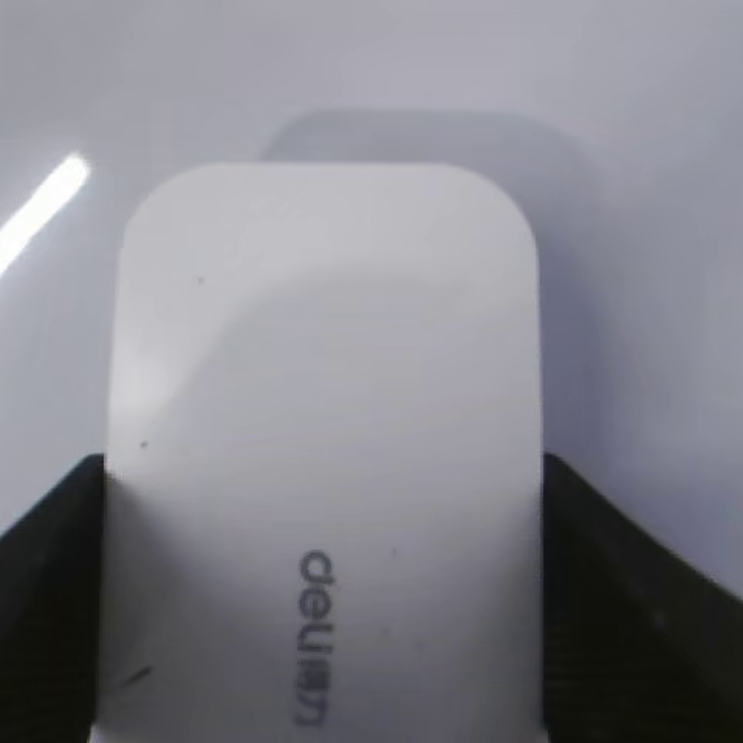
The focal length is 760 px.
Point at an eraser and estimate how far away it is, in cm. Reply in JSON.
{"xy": [324, 404], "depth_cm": 10.6}
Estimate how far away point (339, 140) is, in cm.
13.0
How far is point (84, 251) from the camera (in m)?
0.137
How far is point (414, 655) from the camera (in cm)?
10.3
